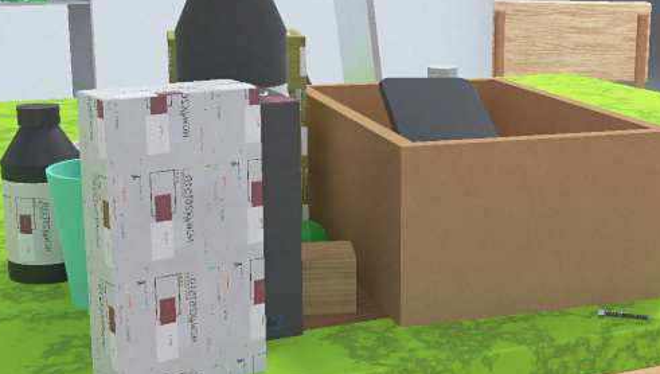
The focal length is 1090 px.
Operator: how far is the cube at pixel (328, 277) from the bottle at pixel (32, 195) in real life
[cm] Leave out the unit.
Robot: 22.7
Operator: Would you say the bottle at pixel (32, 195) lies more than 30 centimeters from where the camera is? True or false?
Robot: true
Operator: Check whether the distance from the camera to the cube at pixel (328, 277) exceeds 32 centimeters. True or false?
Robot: true
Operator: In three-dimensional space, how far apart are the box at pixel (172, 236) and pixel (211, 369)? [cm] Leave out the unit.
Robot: 8.4
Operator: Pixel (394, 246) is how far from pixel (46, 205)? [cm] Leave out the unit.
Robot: 26.2
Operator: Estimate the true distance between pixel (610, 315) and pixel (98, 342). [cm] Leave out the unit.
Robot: 33.3
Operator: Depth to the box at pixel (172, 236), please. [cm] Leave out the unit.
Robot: 59.2
